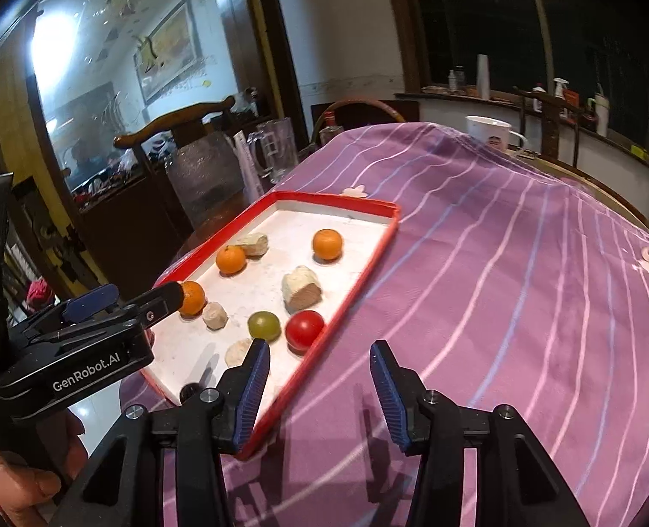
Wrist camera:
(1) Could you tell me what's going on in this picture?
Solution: A black gripper is held over a table with a striped purple cloth, where a red-rimmed white tray holds small orange fruits, a red tomato, a green fruit and some pale chunks.
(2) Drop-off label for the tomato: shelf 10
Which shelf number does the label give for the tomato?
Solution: The label says shelf 10.
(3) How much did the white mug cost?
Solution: Can't tell from the photo.
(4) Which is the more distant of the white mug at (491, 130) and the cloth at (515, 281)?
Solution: In this photo, of the white mug at (491, 130) and the cloth at (515, 281), the more distant one is the white mug.
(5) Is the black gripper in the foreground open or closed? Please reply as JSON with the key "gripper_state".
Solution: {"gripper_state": "open"}
